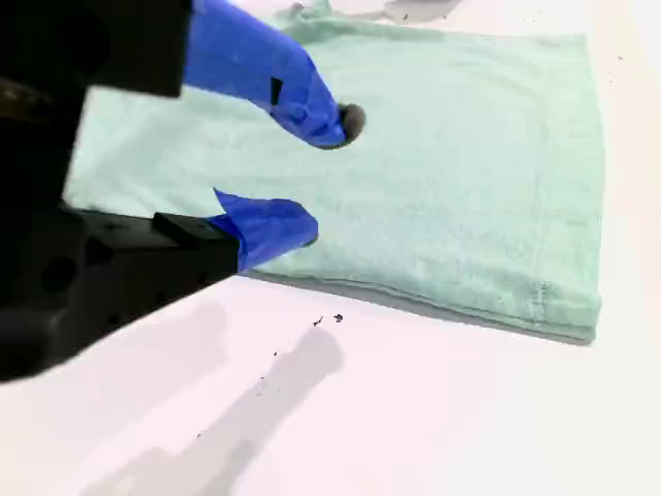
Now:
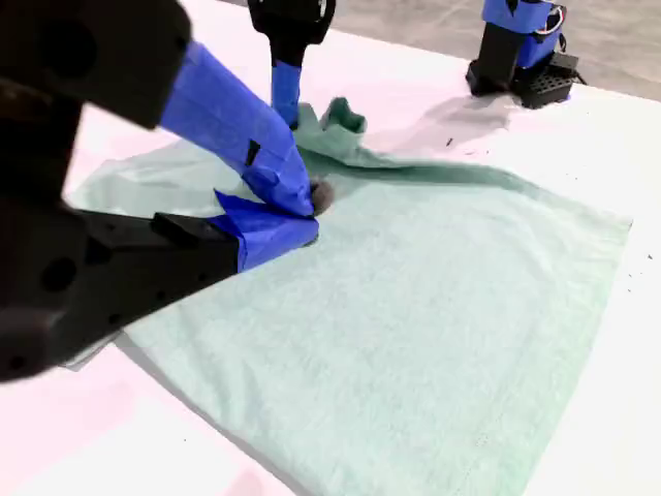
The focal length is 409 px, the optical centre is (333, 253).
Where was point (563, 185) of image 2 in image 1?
[513, 29]
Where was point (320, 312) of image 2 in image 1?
[331, 168]
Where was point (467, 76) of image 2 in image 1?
out of view
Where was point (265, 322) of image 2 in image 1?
[277, 190]
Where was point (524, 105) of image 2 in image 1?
out of view
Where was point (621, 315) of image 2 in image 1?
[611, 99]
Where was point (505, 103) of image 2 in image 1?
out of view
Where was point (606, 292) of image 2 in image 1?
[590, 88]
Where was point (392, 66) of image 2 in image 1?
out of view
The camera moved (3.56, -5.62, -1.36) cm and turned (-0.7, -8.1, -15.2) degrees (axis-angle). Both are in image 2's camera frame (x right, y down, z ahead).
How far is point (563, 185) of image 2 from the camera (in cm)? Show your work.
In image 1: (513, 29)
Lens distortion: small
Without the rotation = (513, 29) rotated by (0.7, 8.1, 15.2) degrees = (648, 71)
Parallax in y = 71 - 185 = -114 px
Pixels from centre = 71 - 253 = -182 px
Depth = (focal length × move down - pixels from centre × move ahead) / parallax = (409 × (-5.62) - (-182) × (-1.36)) / (-114) = (-2298.58 - 247.52) / (-114) = -2546.1 / (-114) = 22.3 cm
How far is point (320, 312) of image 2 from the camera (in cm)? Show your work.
In image 1: (331, 168)
Lens distortion: small
Without the rotation = (331, 168) rotated by (0.7, 8.1, 15.2) degrees = (412, 172)
Parallax in y = 172 - 312 = -140 px
Pixels from centre = 172 - 253 = -81 px
Depth = (focal length × move down - pixels from centre × move ahead) / parallax = (409 × (-5.62) - (-81) × (-1.36)) / (-140) = (-2298.58 - 110.16) / (-140) = -2408.74 / (-140) = 17.2 cm
